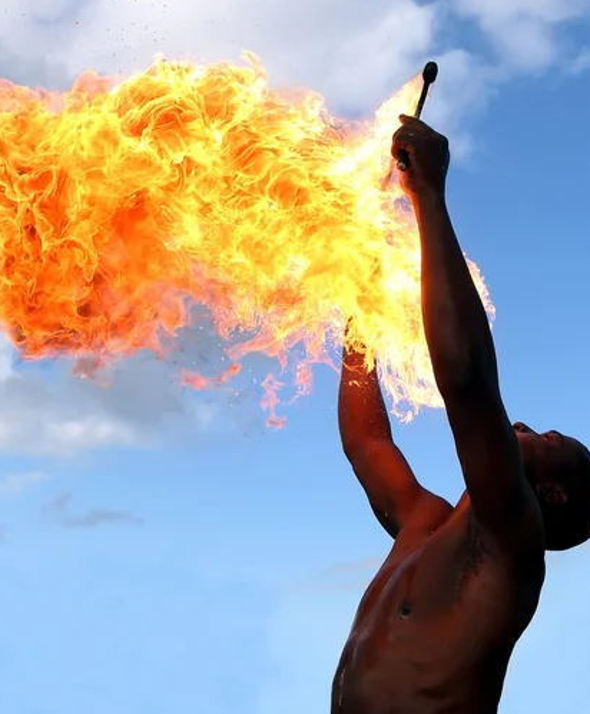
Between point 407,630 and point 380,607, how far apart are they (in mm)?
241

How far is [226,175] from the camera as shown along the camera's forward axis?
6.14 meters

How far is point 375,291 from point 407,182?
3.45 feet

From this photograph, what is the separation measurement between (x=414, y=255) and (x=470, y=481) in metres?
1.66

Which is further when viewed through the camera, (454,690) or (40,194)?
(40,194)

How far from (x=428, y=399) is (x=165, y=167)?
1.94m

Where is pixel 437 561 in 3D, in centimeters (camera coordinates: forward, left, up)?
(467, -59, -84)

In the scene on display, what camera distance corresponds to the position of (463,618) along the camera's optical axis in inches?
177

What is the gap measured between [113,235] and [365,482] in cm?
194

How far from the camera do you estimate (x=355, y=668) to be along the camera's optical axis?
461 cm

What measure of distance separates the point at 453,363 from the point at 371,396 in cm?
160

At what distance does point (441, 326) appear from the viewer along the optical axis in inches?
171

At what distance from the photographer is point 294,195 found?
598 cm

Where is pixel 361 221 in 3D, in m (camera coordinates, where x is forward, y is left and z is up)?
(5.81, -0.34, 0.69)

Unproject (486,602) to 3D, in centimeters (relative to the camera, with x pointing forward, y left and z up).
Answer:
(448, -76, -98)

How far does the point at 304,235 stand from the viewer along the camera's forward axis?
593 centimetres

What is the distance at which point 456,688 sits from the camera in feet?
14.4

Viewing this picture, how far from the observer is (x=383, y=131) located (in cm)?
580

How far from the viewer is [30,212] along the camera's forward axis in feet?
20.2

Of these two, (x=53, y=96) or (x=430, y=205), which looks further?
(x=53, y=96)

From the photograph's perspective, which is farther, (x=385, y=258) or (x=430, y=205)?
(x=385, y=258)
